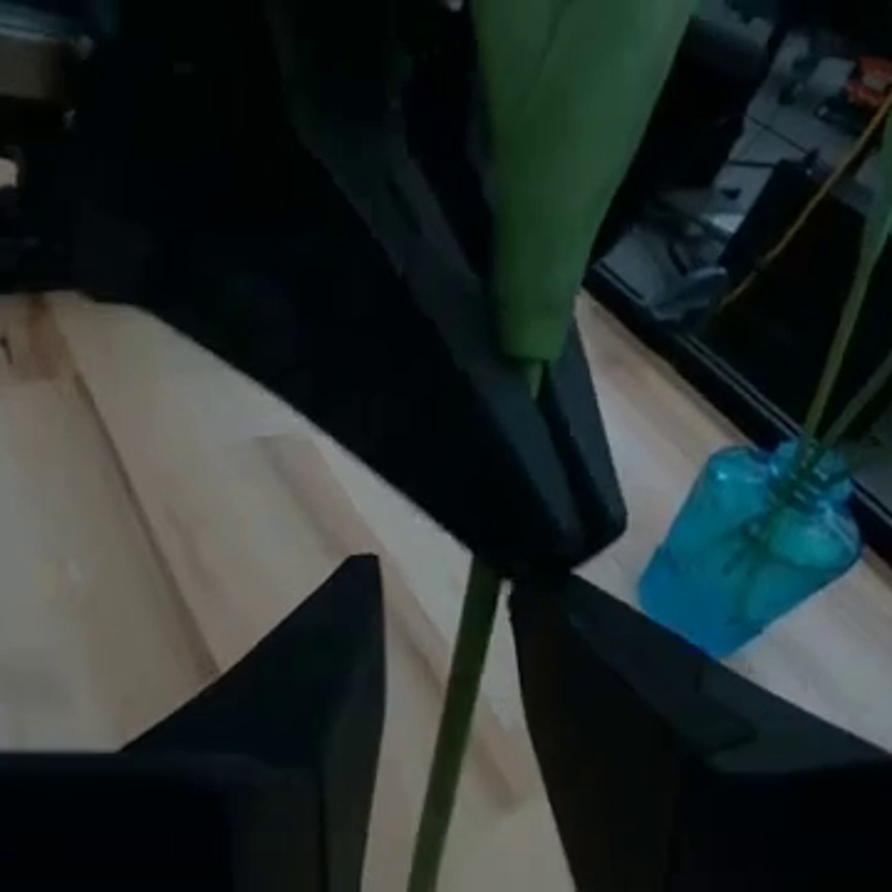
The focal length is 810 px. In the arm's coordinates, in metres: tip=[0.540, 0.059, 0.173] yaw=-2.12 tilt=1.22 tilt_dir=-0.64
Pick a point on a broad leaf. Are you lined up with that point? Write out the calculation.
Broad leaf: pixel (578, 53)
Where the gripper would land, going straight down: (456, 585)
Error right in the picture ≈ -0.005 m (as if seen from straight overhead; perspective puts the point's pixel right of the landing spot)
Error up in the picture ≈ 0.019 m
Picture right, in the arm's axes = (cos(yaw), sin(yaw)) = (cos(-2.12), sin(-2.12)) = (-0.522, -0.853)
Picture up, in the arm's axes = (-sin(yaw), cos(yaw)) = (0.853, -0.522)
Move = error right × picture right + error up × picture up = -0.005 × (-0.522, -0.853) + 0.019 × (0.853, -0.522) = (0.019, -0.006) m
Goal = tip + move = (0.540, 0.059) + (0.019, -0.006) = (0.559, 0.053) m
Distance to move = √(0.019² + (-0.006)²) = 0.01992 m
Lined up (within 0.02 m)? 0.01992 < 0.02, so yes
